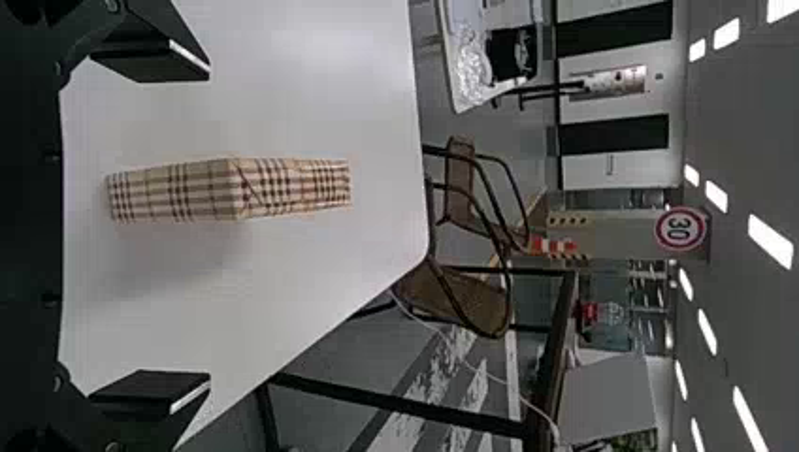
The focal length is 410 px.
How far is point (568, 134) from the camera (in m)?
9.590
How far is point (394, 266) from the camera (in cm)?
59.0
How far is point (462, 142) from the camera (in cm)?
200.6
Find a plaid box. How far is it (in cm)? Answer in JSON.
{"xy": [236, 191], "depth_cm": 19.6}
